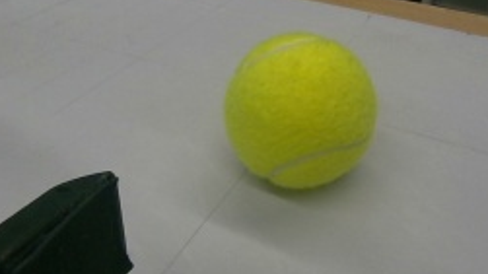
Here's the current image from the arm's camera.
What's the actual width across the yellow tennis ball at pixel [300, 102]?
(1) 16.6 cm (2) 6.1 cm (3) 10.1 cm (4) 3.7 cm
2
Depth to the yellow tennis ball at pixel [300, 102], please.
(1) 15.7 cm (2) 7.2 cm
1
